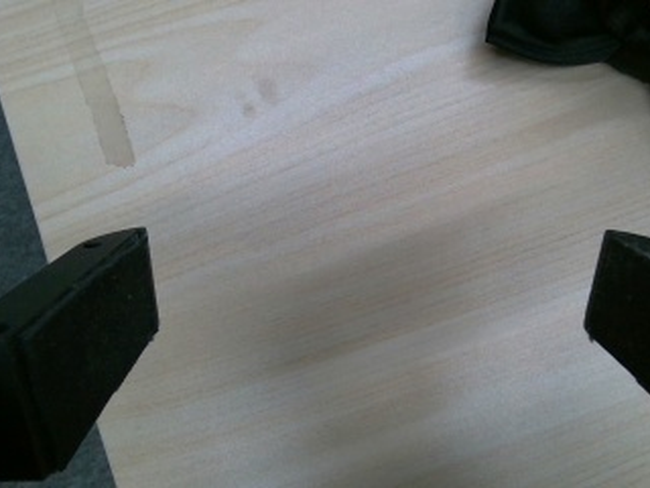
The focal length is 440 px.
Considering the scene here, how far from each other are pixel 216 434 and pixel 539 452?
99mm

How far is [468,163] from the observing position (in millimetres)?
138

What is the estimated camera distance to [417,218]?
0.138m

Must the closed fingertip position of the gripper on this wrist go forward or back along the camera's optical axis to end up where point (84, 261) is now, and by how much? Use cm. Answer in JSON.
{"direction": "back", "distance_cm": 3.3}

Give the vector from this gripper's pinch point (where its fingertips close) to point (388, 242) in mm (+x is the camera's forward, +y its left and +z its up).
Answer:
(27, -6, 2)

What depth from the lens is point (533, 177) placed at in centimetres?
13.7

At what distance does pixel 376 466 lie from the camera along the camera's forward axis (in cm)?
13.3

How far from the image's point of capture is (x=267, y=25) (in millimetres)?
145

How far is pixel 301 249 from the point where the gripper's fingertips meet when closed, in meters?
0.035

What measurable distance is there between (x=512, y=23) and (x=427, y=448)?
0.131 metres

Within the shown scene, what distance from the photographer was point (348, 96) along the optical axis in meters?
0.142

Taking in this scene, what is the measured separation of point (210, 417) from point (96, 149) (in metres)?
0.093

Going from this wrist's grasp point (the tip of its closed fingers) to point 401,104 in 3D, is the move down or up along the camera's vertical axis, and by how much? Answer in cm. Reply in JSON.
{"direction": "up", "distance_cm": 4.7}

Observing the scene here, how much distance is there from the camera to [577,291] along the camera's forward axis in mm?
133

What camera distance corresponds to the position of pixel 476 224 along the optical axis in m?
0.137

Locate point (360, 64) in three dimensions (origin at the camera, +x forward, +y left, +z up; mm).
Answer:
(142, -12, 58)

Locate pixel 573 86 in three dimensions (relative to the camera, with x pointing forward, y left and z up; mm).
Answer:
(138, -80, 51)

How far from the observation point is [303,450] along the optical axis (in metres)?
0.135

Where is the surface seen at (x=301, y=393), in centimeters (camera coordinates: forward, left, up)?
(13.6, 0.7, -4.6)

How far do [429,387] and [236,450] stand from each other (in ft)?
0.204

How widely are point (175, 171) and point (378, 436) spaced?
0.104 metres

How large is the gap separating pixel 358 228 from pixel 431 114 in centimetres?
4.3
